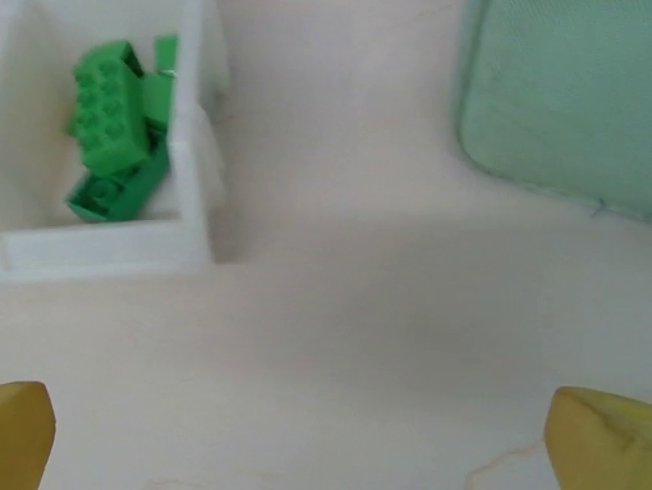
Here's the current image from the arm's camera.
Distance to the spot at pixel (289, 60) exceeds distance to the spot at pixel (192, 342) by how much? 3.6 inches
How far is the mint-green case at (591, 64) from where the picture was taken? 8.0 inches
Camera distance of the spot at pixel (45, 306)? 10.7 inches
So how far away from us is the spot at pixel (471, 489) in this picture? 8.6 inches
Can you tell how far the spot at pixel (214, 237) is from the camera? 11.2 inches
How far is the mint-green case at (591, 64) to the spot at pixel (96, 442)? 10.8 inches
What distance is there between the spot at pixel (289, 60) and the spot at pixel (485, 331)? 8.8 inches
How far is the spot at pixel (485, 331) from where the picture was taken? 9.9 inches
